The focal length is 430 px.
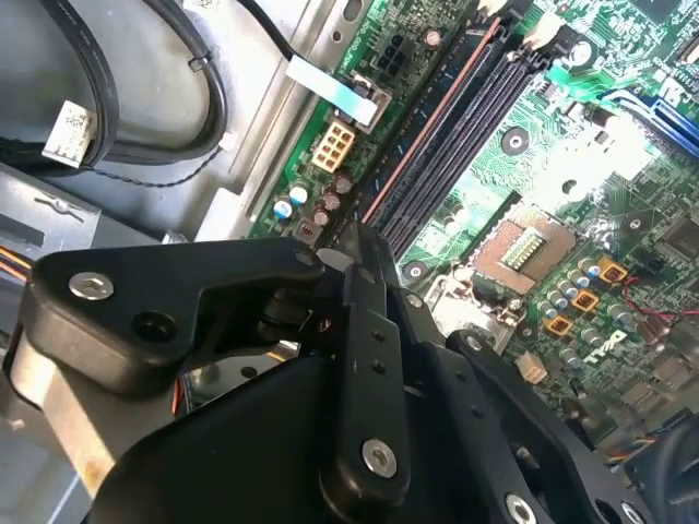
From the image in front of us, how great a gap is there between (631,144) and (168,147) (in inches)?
7.98

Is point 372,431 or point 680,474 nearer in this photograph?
point 372,431

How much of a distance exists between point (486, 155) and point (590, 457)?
0.131 meters

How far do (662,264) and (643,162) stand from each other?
5.5cm

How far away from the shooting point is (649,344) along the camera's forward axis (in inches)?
9.34

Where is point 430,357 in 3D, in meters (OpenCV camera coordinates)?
(0.018, 0.021, 0.094)

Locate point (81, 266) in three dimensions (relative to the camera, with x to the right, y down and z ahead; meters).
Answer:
(-0.045, 0.001, 0.072)

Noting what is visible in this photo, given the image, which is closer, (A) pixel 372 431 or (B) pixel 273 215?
(A) pixel 372 431

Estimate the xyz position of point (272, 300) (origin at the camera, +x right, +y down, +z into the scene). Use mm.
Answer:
(-18, 9, 104)

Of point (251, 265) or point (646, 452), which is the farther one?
point (646, 452)

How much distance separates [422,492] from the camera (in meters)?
0.067

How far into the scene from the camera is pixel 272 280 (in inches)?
3.89

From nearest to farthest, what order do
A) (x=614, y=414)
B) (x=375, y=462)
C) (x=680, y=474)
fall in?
(x=375, y=462) < (x=680, y=474) < (x=614, y=414)

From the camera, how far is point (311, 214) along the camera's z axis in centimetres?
19.6

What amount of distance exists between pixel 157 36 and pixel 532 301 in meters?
0.214

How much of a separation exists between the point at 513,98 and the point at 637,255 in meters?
0.107

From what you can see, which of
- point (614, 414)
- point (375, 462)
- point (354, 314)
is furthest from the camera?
point (614, 414)

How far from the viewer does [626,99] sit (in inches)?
6.39

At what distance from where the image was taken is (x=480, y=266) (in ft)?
0.694

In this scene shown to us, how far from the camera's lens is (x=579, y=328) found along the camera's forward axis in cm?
23.3

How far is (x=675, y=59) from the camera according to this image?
16.8 cm

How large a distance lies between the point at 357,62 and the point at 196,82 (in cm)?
7.3

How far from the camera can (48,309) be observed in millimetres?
63
